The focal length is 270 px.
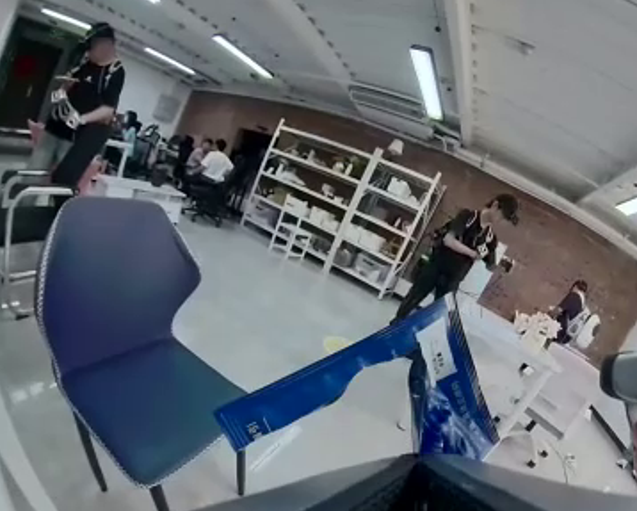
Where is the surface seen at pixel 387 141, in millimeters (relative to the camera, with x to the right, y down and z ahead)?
(1026, -1912, 4356)

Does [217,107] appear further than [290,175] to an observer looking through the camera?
Yes

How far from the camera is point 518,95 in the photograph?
219.9cm

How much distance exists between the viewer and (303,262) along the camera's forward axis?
4.276 m

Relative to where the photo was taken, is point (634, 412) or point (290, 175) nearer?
point (634, 412)

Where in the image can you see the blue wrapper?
(449, 392)

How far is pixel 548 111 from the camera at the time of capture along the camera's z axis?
206.1 centimetres

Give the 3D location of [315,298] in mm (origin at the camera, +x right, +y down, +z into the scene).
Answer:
(-38, 456, 2956)

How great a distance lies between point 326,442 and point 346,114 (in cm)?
490.2

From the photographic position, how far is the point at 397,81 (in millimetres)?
3436

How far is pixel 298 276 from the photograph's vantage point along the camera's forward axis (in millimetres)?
3473

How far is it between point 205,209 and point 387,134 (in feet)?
10.349

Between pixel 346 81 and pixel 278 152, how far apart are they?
162.7cm

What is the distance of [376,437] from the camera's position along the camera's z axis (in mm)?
1164

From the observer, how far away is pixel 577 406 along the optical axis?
96.4cm

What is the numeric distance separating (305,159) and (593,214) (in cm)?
463.8

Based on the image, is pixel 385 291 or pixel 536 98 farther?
pixel 385 291

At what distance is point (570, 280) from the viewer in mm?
2893
